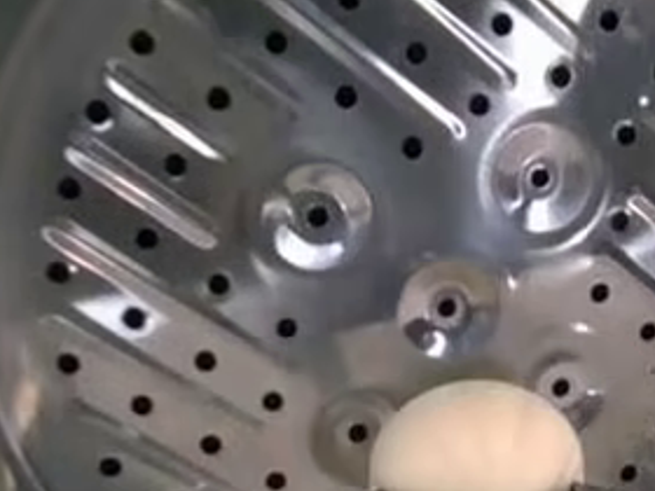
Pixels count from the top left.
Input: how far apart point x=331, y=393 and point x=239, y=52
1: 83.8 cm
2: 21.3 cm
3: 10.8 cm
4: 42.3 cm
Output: 3
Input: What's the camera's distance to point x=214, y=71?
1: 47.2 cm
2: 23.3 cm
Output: 2
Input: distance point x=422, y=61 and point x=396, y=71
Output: 0.8 cm.
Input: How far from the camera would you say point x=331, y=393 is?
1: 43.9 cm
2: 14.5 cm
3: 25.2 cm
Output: 3
